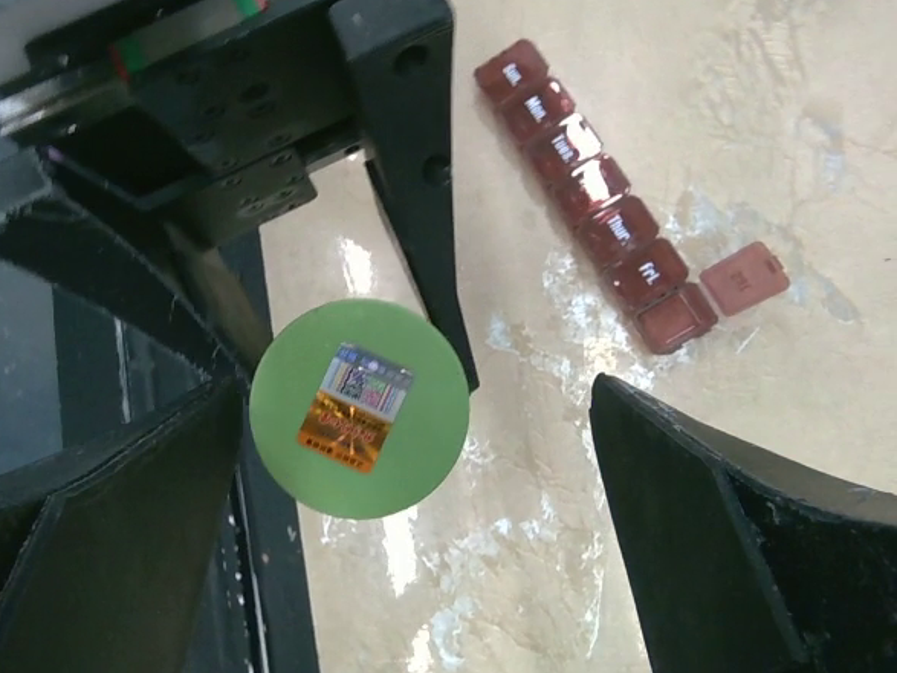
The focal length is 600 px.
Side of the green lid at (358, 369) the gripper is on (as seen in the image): right
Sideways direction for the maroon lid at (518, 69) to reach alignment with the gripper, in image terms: left.
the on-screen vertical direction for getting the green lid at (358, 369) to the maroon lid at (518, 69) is up
